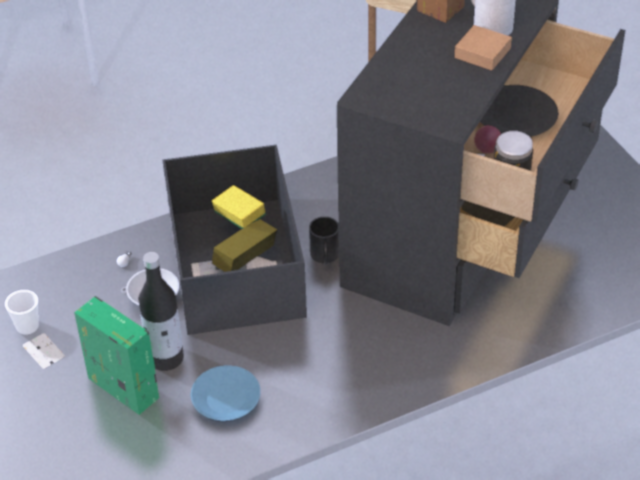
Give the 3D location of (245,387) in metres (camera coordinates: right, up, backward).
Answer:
(-0.153, -0.303, -2.969)

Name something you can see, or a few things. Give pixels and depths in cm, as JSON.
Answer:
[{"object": "box", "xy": [483, 47], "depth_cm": 288.1}, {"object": "block", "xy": [244, 246], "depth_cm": 310.1}]

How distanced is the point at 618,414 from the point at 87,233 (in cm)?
171.7

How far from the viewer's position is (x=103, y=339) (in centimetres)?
283.8

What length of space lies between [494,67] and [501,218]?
12.70 inches

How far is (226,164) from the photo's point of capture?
326.6 centimetres

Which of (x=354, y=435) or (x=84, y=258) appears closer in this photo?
(x=354, y=435)

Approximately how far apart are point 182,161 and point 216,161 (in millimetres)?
77

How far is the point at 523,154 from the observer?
9.053ft

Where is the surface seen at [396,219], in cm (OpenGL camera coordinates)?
(15.6, 4.2, -294.2)

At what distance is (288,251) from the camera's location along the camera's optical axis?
3251 mm

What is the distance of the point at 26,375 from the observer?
3.01m

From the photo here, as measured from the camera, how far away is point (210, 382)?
2.98 meters

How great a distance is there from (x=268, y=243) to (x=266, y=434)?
18.54 inches

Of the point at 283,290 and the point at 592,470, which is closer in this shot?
the point at 283,290

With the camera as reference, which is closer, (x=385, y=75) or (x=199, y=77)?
(x=385, y=75)

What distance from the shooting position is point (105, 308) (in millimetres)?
2863

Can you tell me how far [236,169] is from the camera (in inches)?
129.20
